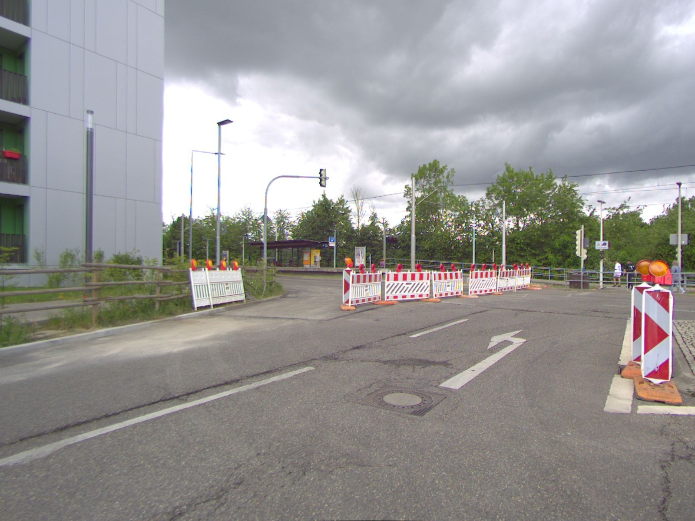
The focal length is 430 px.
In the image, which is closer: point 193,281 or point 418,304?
point 193,281

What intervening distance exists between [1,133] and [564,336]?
68.6 ft

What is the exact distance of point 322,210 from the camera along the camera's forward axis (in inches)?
2293

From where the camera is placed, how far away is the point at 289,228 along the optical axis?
211ft

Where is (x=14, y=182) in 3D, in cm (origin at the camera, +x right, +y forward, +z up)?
(-1193, 1620, 269)

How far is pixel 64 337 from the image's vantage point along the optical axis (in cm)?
752

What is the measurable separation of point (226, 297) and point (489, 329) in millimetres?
7754

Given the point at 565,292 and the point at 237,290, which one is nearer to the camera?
the point at 237,290

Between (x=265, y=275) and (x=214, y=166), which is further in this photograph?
(x=265, y=275)

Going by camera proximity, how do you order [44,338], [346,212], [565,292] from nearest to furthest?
1. [44,338]
2. [565,292]
3. [346,212]

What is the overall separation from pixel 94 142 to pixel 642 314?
2007cm

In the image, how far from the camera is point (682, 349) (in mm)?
6103

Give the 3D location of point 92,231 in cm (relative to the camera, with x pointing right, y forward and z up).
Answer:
(-1043, 1830, 116)

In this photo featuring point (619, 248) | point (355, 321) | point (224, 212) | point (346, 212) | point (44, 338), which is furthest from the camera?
point (224, 212)

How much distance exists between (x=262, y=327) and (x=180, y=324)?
1.78 meters

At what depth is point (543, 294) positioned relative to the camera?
55.6ft

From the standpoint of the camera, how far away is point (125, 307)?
957 cm

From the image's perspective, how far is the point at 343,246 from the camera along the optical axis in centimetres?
5720

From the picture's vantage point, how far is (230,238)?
261ft

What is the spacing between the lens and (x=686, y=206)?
2087 inches

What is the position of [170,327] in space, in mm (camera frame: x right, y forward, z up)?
(-3525, 8814, -1284)

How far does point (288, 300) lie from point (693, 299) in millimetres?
14243

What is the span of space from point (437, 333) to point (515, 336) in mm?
1486
